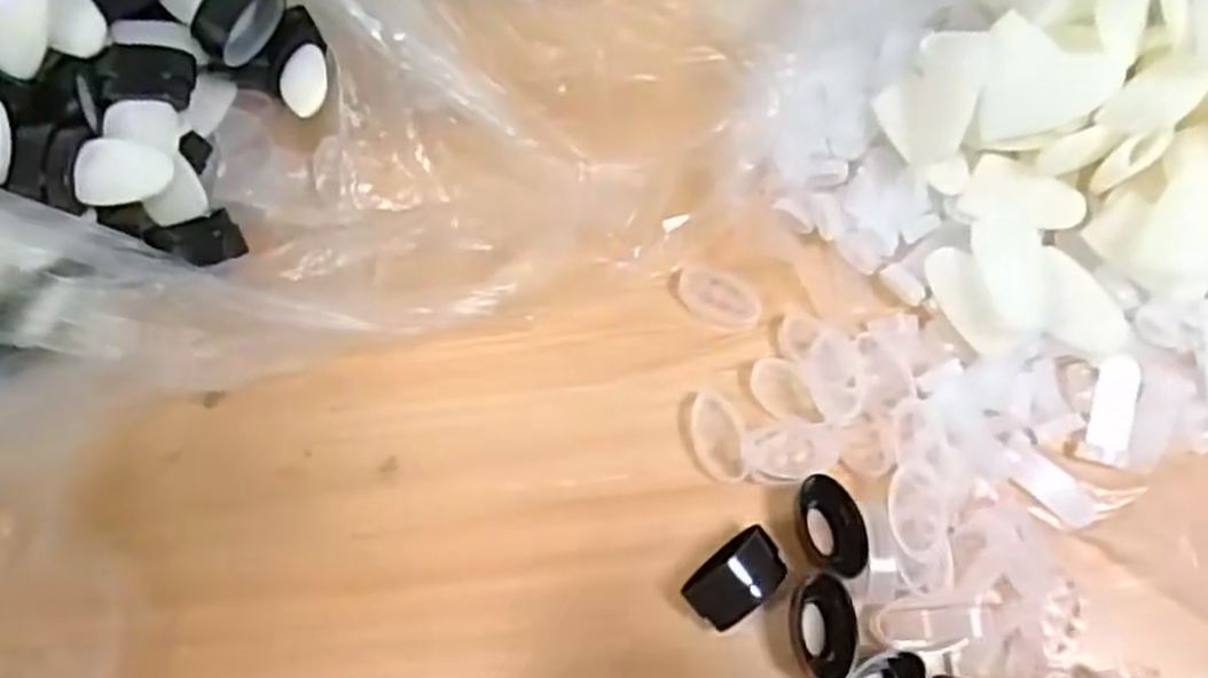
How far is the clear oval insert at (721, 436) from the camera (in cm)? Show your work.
Endpoints: (713, 392), (720, 480)
Physical span ≈ 3.2 cm
Apparent span = √((720 − 713)² + (480 − 392)²) = 88 px
Focal length ≈ 910 px
Depth = focal length × physical span / apparent span = 910 × 3.2 / 88 = 33.1 cm
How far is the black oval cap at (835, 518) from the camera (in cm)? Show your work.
Endpoints: (822, 474), (840, 575)
Physical span ≈ 3.5 cm
Apparent span = √((840 − 822)² + (575 − 474)²) = 103 px
Depth = focal length × physical span / apparent span = 910 × 3.5 / 103 = 30.9 cm
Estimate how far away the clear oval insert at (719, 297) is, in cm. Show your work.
Endpoints: (676, 287), (762, 311)
Physical span ≈ 3.3 cm
Apparent span = √((762 − 676)² + (311 − 287)²) = 89 px
Depth = focal length × physical span / apparent span = 910 × 3.3 / 89 = 33.7 cm
